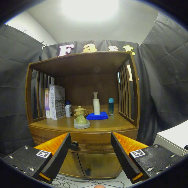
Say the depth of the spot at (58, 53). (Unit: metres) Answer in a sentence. The camera sees the spot at (58, 53) at a depth of 1.34 m.
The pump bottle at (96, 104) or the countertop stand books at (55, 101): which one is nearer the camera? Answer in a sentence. Between the pump bottle at (96, 104) and the countertop stand books at (55, 101), the one more in the foreground is the countertop stand books.
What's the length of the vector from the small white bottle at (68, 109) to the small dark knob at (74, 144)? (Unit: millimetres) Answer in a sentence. The vector from the small white bottle at (68, 109) to the small dark knob at (74, 144) has a length of 312 mm.
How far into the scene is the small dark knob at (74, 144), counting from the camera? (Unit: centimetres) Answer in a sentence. The small dark knob at (74, 144) lies at roughly 28 cm from the camera.
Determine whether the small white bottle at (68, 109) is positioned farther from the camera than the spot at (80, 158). Yes.
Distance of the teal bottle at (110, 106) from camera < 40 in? Yes.
